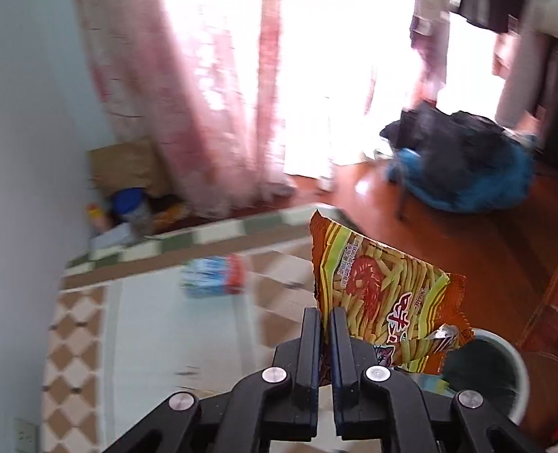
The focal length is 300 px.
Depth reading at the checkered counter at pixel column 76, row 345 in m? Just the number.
0.389
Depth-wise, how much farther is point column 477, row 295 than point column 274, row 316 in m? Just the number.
0.391
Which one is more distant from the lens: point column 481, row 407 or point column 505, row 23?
point column 505, row 23
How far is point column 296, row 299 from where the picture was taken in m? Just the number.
0.403
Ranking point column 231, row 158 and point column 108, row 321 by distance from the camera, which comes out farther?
point column 231, row 158
